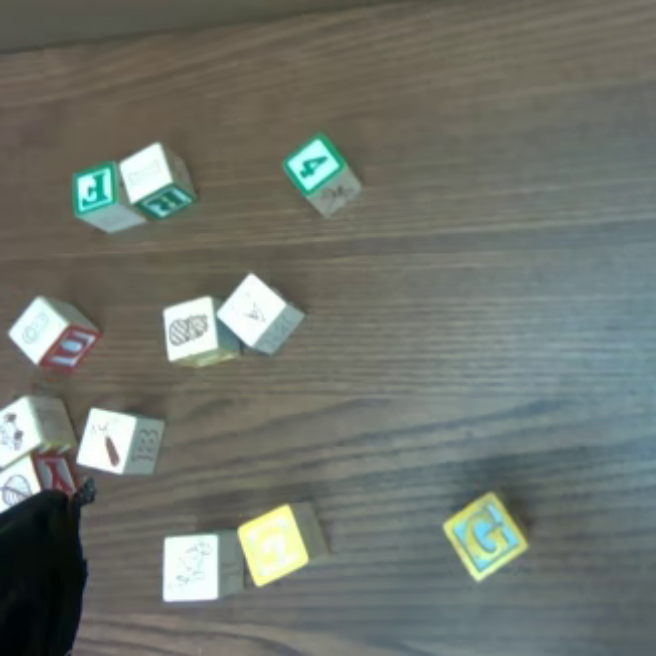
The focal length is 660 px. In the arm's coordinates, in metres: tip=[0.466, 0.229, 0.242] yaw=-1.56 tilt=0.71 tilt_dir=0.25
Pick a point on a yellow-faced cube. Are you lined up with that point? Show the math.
Yellow-faced cube: at (485, 536)
Going straight down, the gripper lands at: (523, 482)
Offset right in the image ≈ -0.015 m
Offset up in the image ≈ -0.023 m
Image right, in the arm's axes = (cos(yaw), sin(yaw)) = (cos(-1.56), sin(-1.56)) = (0.011, -1.000)
Image up, in the arm's axes = (-sin(yaw), cos(yaw)) = (1.000, 0.011)
Move = offset right × image right + offset up × image up = -0.015 × (0.011, -1.000) + (-0.023) × (1.000, 0.011) = (-0.023, 0.015) m
Goal = tip + move = (0.466, 0.229) + (-0.023, 0.015) = (0.443, 0.244) m
Distance to move = √((-0.023)² + 0.015²) = 0.027 m
Lined up (within 0.02 m)? 0.027 ≥ 0.02, so no
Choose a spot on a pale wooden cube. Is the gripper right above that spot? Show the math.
Pale wooden cube: at (262, 320)
Going straight down, the gripper lands at: (523, 482)
Offset right in the image ≈ -0.133 m
Offset up in the image ≈ 0.083 m
Image right, in the arm's axes = (cos(yaw), sin(yaw)) = (cos(-1.56), sin(-1.56)) = (0.011, -1.000)
Image up, in the arm's axes = (-sin(yaw), cos(yaw)) = (1.000, 0.011)
Move = offset right × image right + offset up × image up = -0.133 × (0.011, -1.000) + 0.083 × (1.000, 0.011) = (0.082, 0.134) m
Goal = tip + move = (0.466, 0.229) + (0.082, 0.134) = (0.548, 0.363) m
Distance to move = √(0.082² + 0.134²) = 0.157 m
Lined up (within 0.02 m)? 0.157 ≥ 0.02, so no
